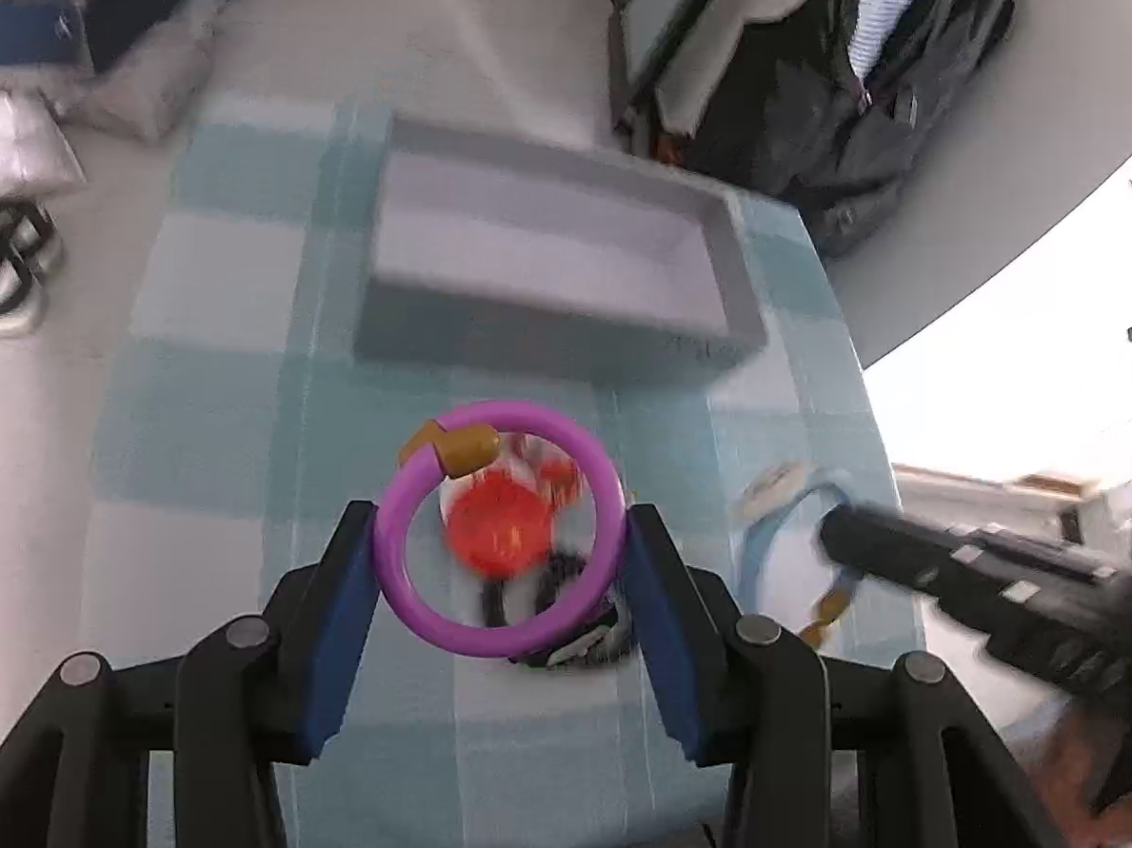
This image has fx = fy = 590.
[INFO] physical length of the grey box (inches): 7.5
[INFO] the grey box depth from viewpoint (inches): 11.9
